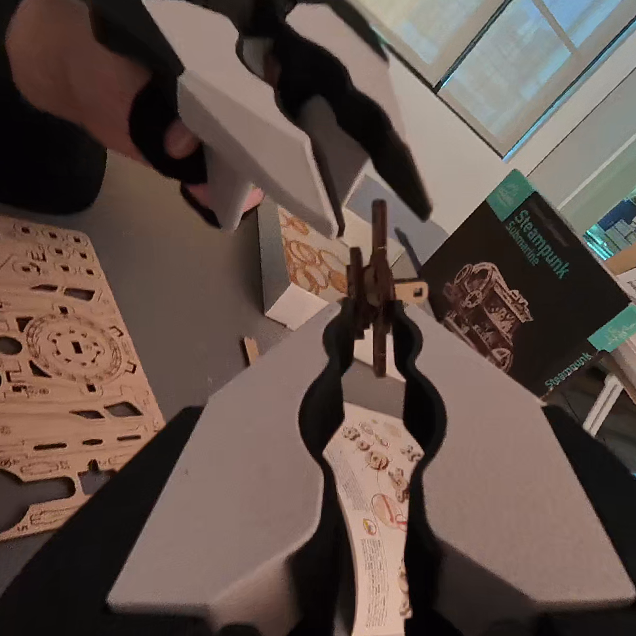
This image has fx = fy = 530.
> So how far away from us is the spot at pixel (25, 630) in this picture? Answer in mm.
Around 64 millimetres.
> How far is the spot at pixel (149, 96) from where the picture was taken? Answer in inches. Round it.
Around 8 inches.
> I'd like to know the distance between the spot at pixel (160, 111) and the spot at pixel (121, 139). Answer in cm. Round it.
Around 6 centimetres.
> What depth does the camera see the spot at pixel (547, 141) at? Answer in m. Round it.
Around 3.39 metres.
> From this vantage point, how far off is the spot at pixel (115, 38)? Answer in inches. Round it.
Around 7 inches.
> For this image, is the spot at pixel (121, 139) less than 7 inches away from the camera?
No.
